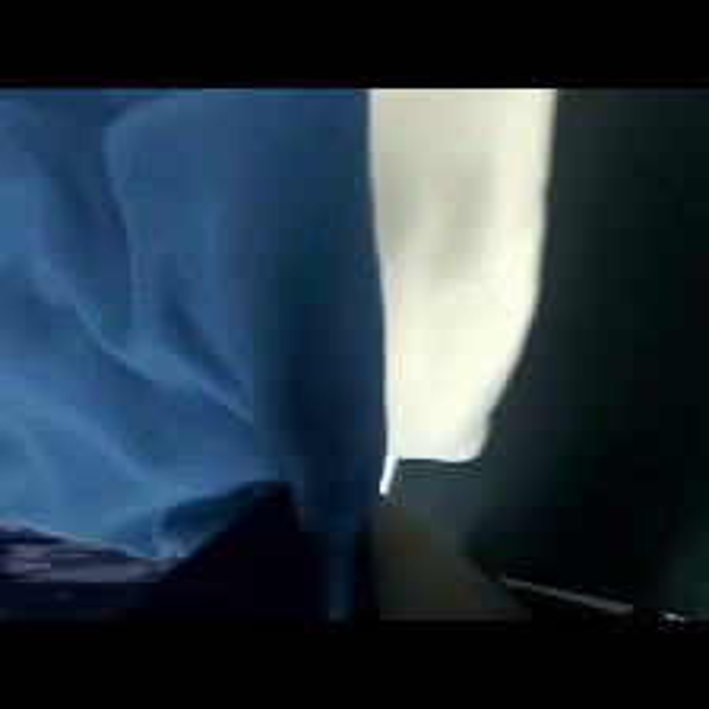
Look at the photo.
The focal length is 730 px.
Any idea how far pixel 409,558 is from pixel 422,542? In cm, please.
0.8
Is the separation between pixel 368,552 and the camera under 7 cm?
no
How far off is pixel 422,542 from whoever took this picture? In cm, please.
12.5
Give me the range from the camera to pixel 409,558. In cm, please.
11.8
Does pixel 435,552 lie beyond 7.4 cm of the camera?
yes
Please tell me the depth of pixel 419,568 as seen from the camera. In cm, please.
11.4
